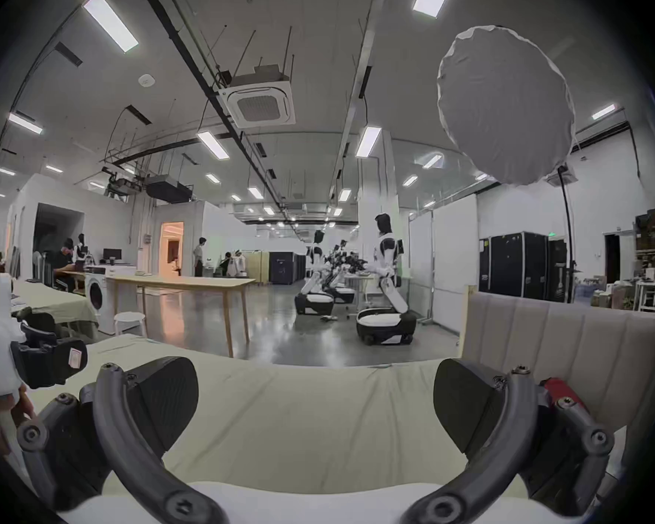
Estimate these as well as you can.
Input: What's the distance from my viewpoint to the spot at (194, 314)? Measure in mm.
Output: around 3464 mm
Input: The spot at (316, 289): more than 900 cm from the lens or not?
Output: no
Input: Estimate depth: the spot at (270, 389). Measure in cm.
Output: around 68.2 cm
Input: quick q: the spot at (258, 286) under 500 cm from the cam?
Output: no
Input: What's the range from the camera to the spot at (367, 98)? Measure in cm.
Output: around 430.3 cm
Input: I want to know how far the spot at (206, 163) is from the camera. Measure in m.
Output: around 7.088 m
